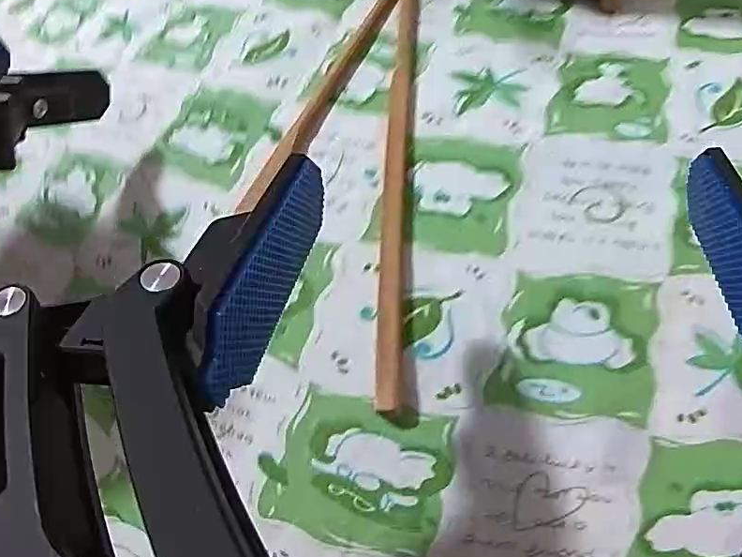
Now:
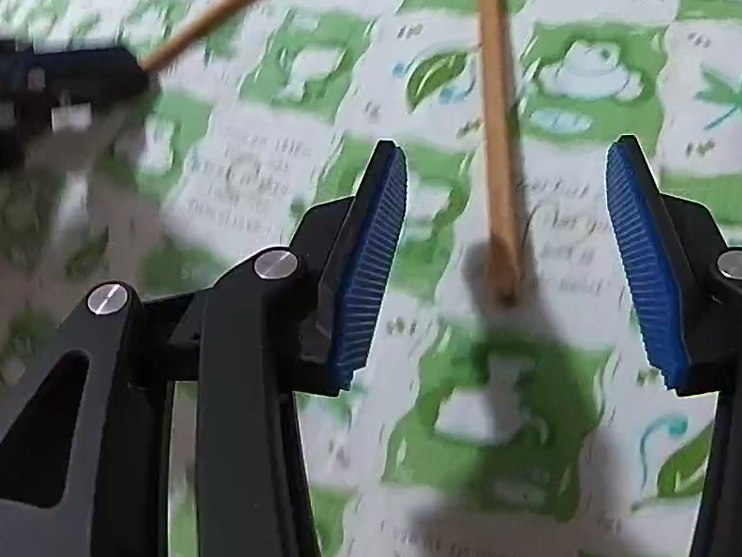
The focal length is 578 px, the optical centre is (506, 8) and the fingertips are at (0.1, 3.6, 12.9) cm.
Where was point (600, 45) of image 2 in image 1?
[588, 304]
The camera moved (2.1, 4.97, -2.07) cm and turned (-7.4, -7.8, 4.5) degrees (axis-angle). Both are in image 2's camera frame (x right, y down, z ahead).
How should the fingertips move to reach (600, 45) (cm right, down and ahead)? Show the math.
In image 1: (588, 304)
Lens distortion: too large to triangulate
Depth by eye ≈ 17.1 cm
Right of the camera = (x - centre x) × depth / focal length = (600 - 506) × 17.1 / 578 = 2.8 cm
Down from the camera = (y - centre y) × depth / focal length = (45 - 8) × 17.1 / 578 = 1.1 cm
From the fingertips = (right, down, depth) - fingertips = (2.8, 1.1, 17.1) - (0.1, 3.6, 12.9) = (2.7, -2.5, 4.2) cm
Would the fingertips close on that exact spot? no
